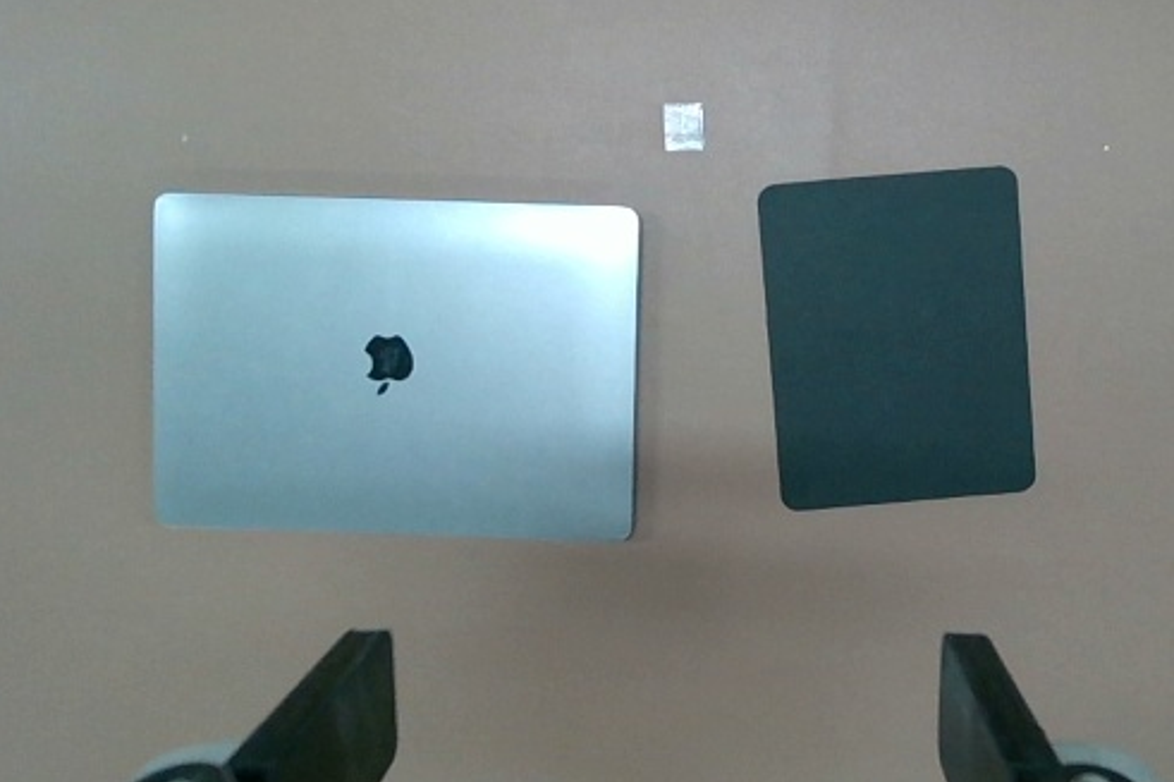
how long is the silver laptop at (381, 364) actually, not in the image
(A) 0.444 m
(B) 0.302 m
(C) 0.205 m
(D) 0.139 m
(B) 0.302 m
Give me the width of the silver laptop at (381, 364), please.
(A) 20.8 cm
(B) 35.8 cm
(A) 20.8 cm
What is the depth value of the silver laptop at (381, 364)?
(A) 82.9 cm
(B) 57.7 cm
(B) 57.7 cm
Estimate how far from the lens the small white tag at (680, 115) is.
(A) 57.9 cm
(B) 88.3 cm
(A) 57.9 cm
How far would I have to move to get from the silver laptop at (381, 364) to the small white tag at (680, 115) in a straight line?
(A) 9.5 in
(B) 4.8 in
(A) 9.5 in
